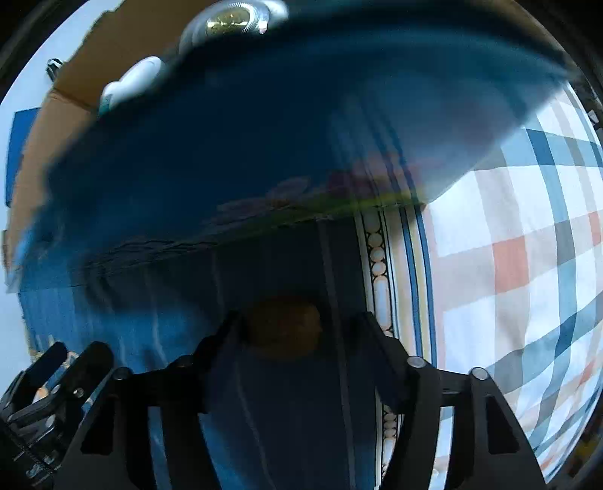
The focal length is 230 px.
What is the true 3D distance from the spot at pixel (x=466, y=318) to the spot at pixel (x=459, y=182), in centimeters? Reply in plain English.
The vector from the spot at pixel (x=466, y=318) to the spot at pixel (x=459, y=182) has a length of 7.9cm.
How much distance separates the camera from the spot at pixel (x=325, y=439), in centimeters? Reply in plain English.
The range from the camera to the spot at pixel (x=325, y=439) is 12.0cm.
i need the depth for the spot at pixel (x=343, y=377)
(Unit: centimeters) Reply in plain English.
Along the camera's viewing axis, the spot at pixel (x=343, y=377) is 12.0cm out.
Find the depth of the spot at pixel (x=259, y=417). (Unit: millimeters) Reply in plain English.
The estimated depth of the spot at pixel (x=259, y=417) from the camera is 130mm.
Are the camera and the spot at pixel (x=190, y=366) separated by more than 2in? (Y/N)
Y
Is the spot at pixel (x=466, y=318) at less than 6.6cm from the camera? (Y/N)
N
